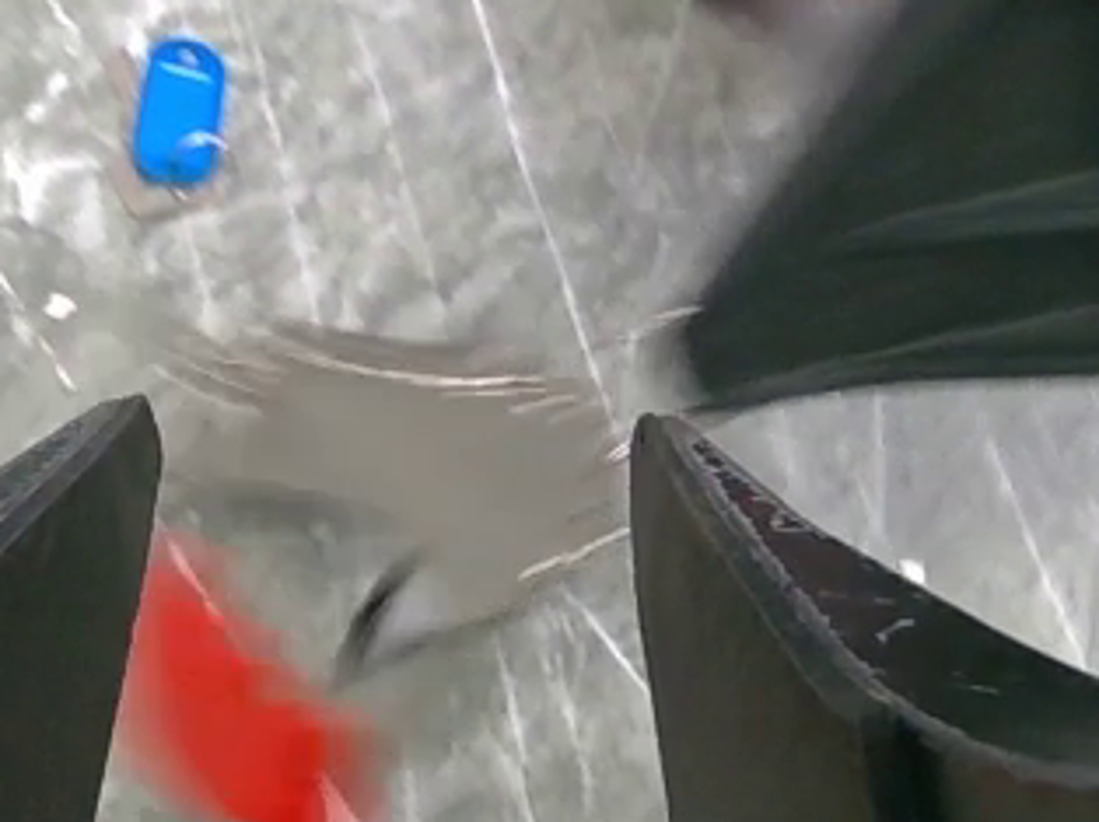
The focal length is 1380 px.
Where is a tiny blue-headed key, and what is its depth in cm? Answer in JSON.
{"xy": [187, 75], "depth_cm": 37.1}
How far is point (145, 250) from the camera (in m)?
0.35
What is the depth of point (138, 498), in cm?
14.4
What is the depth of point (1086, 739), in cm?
6.5
